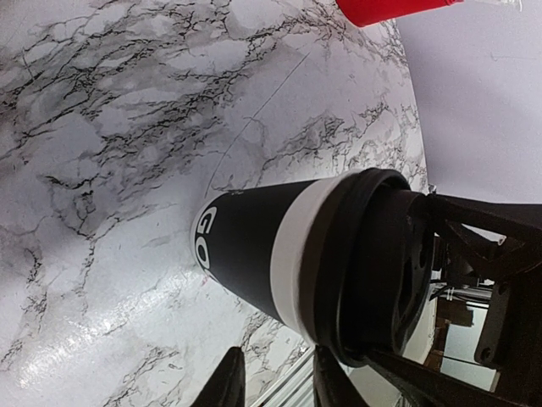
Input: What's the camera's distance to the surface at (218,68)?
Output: The z-distance from the camera to the surface at (218,68) is 19.3 cm.
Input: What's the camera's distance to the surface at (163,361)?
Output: The z-distance from the camera to the surface at (163,361) is 17.2 cm.
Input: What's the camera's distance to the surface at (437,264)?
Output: The z-distance from the camera to the surface at (437,264) is 42.8 cm.
